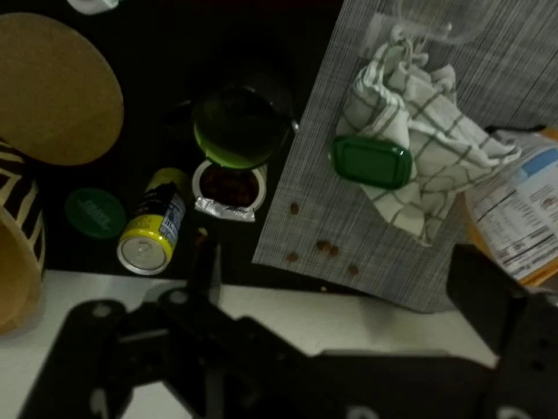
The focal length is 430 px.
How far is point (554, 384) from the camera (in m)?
0.079
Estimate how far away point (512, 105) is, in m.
0.471
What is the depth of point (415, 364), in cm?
9.3
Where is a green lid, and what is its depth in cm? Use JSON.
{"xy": [96, 214], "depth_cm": 60.3}
